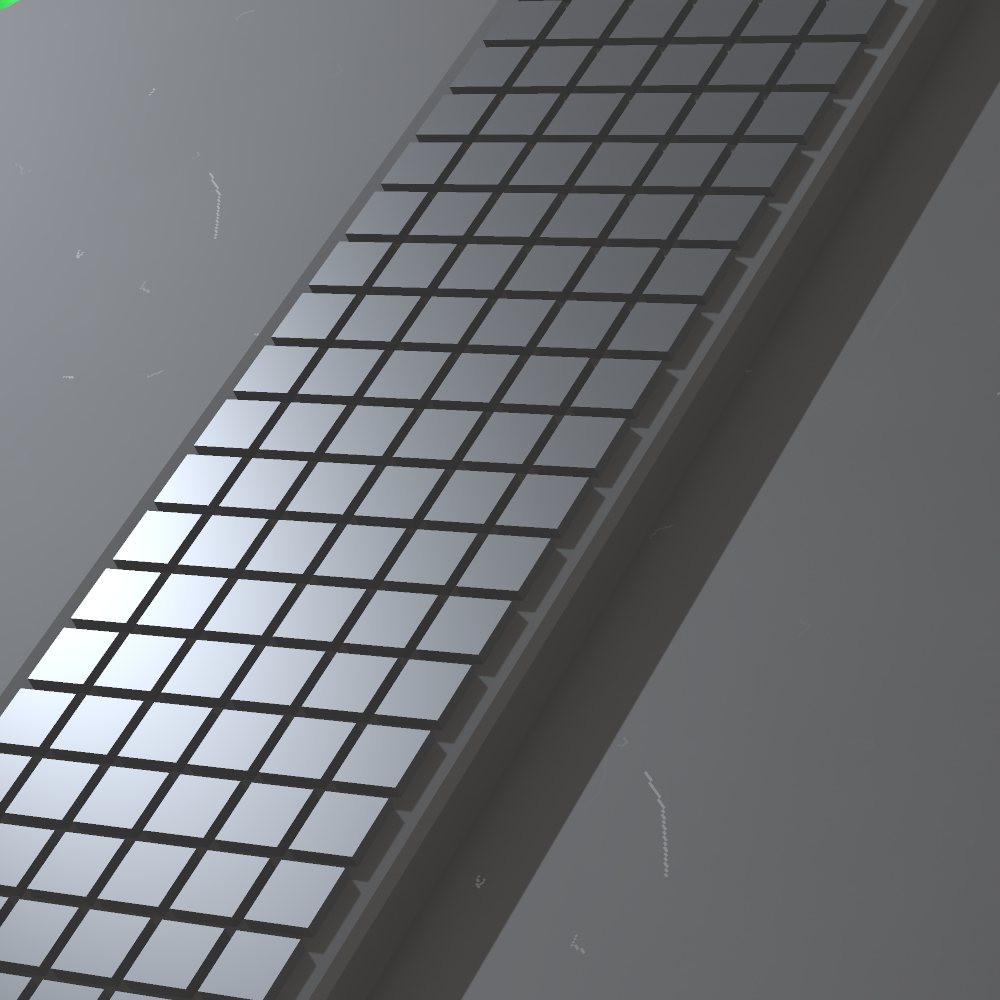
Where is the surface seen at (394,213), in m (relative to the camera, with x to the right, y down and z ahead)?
(-0.026, -0.070, 0.969)

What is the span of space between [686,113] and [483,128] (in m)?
0.054

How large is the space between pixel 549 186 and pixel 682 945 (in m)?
0.246

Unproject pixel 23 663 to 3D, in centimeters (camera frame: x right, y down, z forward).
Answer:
(-10.7, 3.7, 89.2)

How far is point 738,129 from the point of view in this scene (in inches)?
37.10

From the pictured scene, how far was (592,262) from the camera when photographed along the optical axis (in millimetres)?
922

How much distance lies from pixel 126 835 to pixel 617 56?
25.9 centimetres

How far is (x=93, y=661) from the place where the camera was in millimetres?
878

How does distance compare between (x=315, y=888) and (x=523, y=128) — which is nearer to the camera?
(x=315, y=888)

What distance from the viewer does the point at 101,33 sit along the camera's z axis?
1.127 meters

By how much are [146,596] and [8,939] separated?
0.102 m

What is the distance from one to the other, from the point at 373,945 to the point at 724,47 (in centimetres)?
28.1

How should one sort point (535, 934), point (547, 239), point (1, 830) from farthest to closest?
point (547, 239) > point (1, 830) > point (535, 934)

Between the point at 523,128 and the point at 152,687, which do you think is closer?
the point at 152,687

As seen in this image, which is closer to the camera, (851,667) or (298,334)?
(851,667)

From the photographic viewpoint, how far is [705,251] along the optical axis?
0.909 meters

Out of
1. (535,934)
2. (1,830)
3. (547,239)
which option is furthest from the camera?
(547,239)

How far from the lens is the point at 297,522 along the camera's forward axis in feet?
2.915

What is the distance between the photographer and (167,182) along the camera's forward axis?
1053mm

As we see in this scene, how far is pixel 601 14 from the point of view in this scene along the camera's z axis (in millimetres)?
1002

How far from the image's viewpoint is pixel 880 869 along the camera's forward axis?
30.11 inches

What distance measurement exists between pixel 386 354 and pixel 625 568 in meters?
0.100

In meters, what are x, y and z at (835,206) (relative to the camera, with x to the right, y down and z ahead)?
(0.078, -0.068, 0.925)
